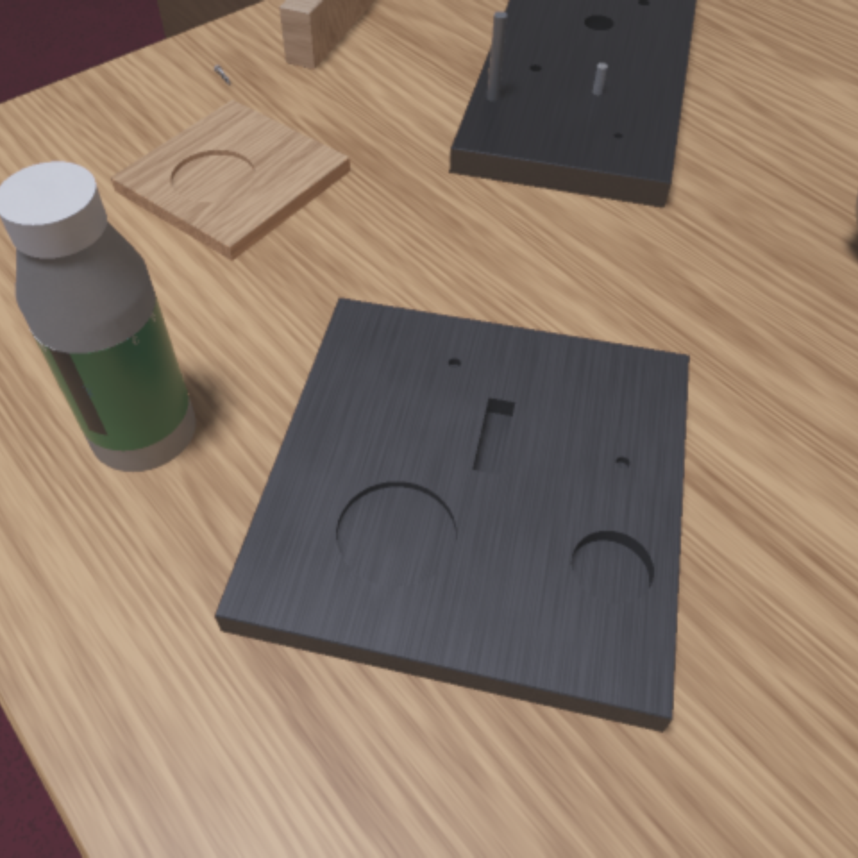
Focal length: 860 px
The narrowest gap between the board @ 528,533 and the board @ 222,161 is 6.6 centimeters.
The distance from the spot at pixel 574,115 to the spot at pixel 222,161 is 19.0 centimeters.
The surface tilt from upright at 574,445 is 90 deg.
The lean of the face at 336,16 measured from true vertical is 0 deg.
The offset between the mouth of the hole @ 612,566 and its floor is 0.8 centimeters.
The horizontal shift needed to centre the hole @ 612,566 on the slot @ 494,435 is 6.9 centimeters.
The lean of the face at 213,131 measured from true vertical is 90 deg.
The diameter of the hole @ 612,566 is 2.9 centimeters.
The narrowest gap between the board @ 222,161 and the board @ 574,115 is 5.3 centimeters.
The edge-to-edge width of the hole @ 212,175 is 4.3 centimeters.
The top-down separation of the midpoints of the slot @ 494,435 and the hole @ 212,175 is 21.6 centimeters.
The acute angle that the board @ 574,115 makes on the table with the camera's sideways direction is 76 deg.
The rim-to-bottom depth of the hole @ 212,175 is 0.3 centimeters.
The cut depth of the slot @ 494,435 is 0.9 centimeters.
